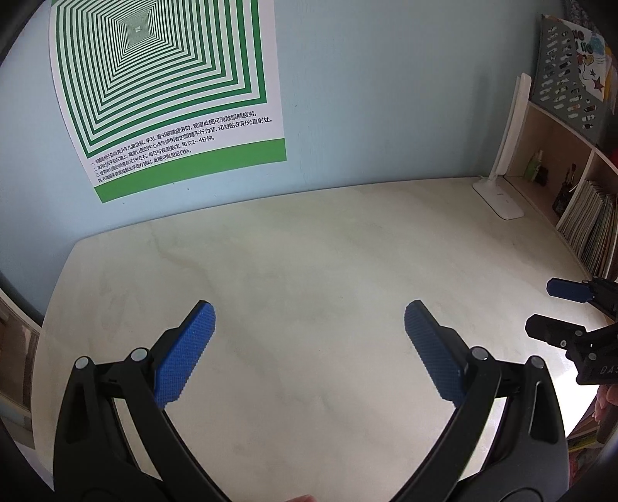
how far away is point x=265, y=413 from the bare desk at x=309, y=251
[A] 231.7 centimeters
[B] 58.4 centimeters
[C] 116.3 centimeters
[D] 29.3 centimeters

D

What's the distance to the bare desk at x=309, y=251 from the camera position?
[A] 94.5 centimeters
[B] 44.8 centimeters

B

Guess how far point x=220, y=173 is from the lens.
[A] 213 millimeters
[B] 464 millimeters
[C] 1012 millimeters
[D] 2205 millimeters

B

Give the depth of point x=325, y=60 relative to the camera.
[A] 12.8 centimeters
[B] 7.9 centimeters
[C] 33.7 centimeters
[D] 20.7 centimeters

C

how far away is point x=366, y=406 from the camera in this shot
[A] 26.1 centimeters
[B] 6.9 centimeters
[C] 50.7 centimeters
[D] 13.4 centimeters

A

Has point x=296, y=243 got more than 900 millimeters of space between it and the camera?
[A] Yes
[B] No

B

